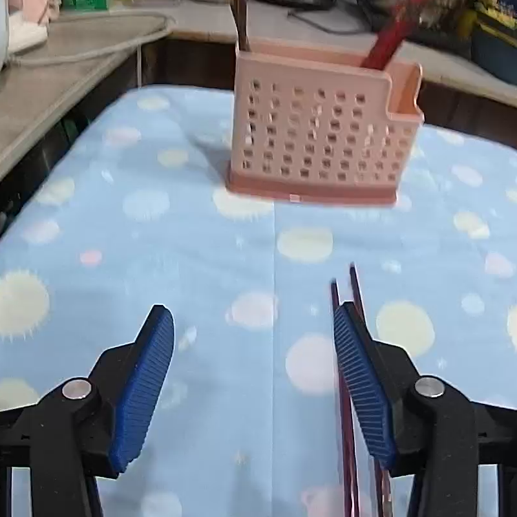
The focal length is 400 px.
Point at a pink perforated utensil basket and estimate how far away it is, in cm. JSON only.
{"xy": [324, 127], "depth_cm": 35.4}
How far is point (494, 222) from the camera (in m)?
0.409
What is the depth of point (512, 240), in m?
0.387
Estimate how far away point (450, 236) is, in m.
0.383
